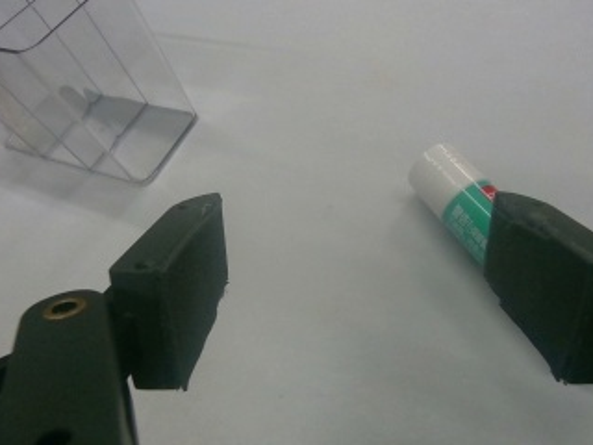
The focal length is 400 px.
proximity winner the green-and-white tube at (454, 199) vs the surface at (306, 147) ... green-and-white tube at (454, 199)
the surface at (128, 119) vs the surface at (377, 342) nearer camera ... surface at (377, 342)
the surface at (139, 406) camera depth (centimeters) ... 16.4
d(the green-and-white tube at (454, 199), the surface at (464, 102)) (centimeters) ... 8.5
